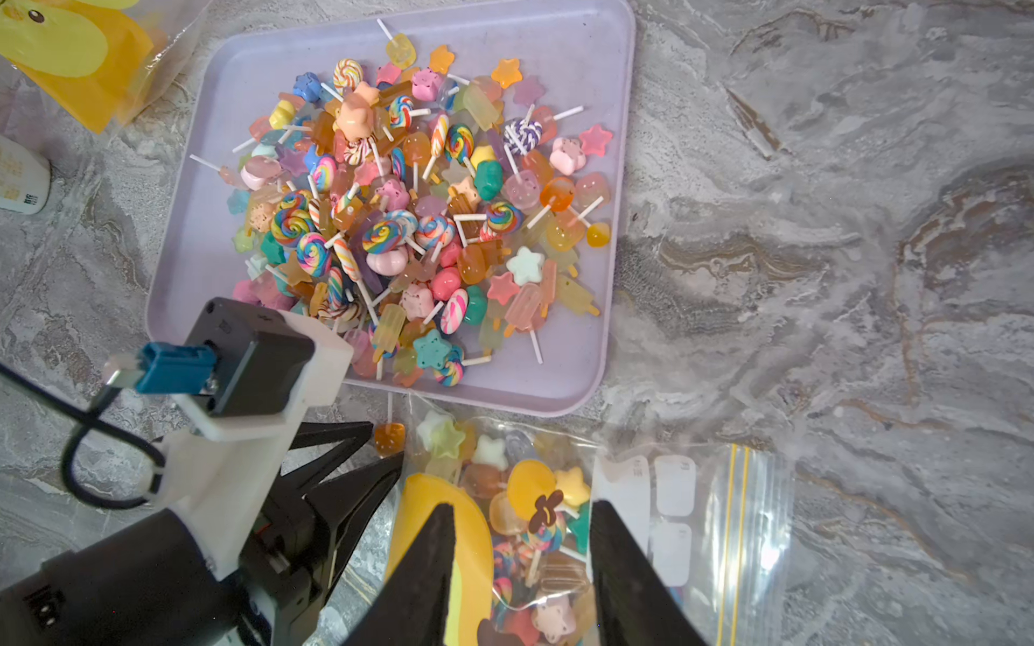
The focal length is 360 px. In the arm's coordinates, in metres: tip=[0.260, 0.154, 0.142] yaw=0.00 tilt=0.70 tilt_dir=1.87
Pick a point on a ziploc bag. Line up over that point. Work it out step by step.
Ziploc bag: at (701, 501)
Going straight down, the gripper lands at: (571, 453)
Error right in the picture: about 0.070 m
Error up in the picture: about -0.021 m
Picture right, in the arm's axes = (cos(yaw), sin(yaw)) = (cos(0.00), sin(0.00)) = (1.000, 0.000)
Picture up, in the arm's axes = (-sin(yaw), cos(yaw)) = (0.000, 1.000)
Move = error right * picture right + error up * picture up = 0.070 * (1.000, 0.000) + (-0.021) * (0.000, 1.000) = (0.070, -0.021) m
Goal = tip + move = (0.260, 0.154) + (0.070, -0.021) = (0.330, 0.133) m
Length of the move = sqrt(0.070^2 + (-0.021)^2) = 0.073 m
Lined up already (within 0.02 m)? 0.073 >= 0.02, so no
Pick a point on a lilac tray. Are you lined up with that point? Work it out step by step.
Lilac tray: at (572, 39)
Going straight down, the gripper lands at: (571, 453)
Error right in the picture: about 0.009 m
Error up in the picture: about 0.262 m
Picture right, in the arm's axes = (cos(yaw), sin(yaw)) = (cos(0.00), sin(0.00)) = (1.000, 0.000)
Picture up, in the arm's axes = (-sin(yaw), cos(yaw)) = (0.000, 1.000)
Move = error right * picture right + error up * picture up = 0.009 * (1.000, 0.000) + 0.262 * (0.000, 1.000) = (0.009, 0.262) m
Goal = tip + move = (0.260, 0.154) + (0.009, 0.262) = (0.269, 0.416) m
Length of the move = sqrt(0.009^2 + 0.262^2) = 0.262 m
Lined up (within 0.02 m)? 0.262 >= 0.02, so no
